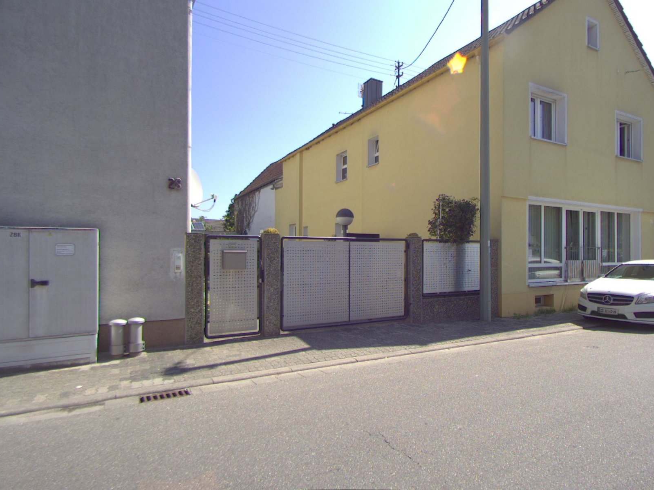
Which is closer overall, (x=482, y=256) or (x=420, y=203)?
(x=482, y=256)

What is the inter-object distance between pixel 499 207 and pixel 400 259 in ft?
10.2

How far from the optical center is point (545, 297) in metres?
10.7

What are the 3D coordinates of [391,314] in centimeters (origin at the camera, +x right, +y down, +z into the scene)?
(141, 146, 874)

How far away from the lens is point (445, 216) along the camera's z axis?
29.9ft

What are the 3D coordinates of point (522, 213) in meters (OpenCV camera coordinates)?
(4.99, -0.77, 10.01)

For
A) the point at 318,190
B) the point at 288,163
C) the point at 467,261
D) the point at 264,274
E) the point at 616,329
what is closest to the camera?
the point at 264,274

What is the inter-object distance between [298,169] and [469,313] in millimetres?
13792

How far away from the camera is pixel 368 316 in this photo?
26.7ft

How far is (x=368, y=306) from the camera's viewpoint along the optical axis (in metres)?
8.08

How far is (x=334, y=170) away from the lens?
58.2 feet

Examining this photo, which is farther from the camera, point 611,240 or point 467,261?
point 611,240

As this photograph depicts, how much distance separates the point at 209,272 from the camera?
6759 millimetres

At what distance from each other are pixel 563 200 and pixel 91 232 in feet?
36.7

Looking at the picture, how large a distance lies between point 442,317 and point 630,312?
153 inches

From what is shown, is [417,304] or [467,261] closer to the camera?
[417,304]

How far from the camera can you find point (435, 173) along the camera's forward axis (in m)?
11.7

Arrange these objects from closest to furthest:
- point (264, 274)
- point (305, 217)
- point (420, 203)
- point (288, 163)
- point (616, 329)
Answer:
point (264, 274), point (616, 329), point (420, 203), point (305, 217), point (288, 163)

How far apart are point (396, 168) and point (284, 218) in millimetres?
10808

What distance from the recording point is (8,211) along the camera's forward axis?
18.1 ft

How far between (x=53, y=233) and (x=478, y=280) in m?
7.92

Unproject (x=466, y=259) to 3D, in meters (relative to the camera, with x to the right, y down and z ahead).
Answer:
(3.71, 0.38, 10.46)

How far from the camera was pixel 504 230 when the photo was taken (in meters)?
9.73
